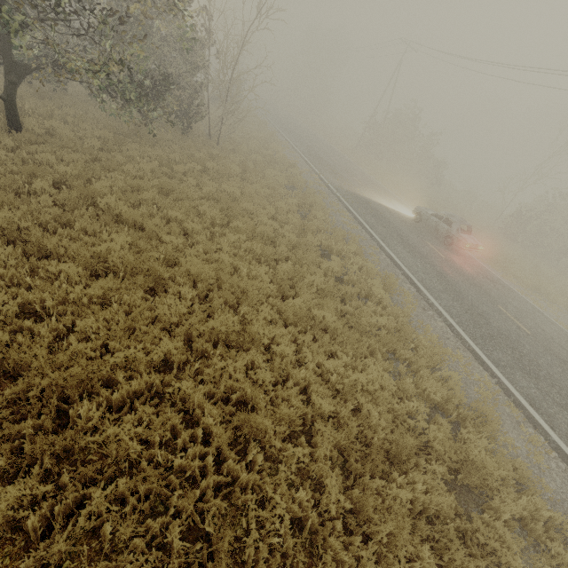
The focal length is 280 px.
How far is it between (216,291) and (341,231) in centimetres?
690

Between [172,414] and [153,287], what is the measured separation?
3.31 meters

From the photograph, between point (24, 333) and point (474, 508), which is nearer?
point (24, 333)

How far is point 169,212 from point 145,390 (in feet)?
19.0

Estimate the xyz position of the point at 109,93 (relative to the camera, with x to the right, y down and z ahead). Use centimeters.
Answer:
(-620, -677, 1009)

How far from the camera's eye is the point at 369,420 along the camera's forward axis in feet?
17.3

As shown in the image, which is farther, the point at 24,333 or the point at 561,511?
the point at 561,511

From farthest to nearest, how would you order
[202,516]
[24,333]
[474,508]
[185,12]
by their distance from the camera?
[185,12]
[474,508]
[24,333]
[202,516]

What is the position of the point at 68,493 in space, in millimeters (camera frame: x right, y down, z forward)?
(-2485, 2424, 3279)

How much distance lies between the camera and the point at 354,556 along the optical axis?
3779 mm

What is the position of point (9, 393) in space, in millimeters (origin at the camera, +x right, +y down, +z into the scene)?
(-3806, 1519, 3936)

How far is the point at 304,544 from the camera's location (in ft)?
12.7

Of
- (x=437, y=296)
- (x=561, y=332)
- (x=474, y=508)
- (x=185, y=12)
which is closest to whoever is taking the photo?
(x=474, y=508)

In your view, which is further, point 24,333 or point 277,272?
point 277,272

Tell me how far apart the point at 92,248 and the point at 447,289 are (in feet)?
39.0

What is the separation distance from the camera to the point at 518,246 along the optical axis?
22.1 metres

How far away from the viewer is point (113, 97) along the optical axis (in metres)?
10.9
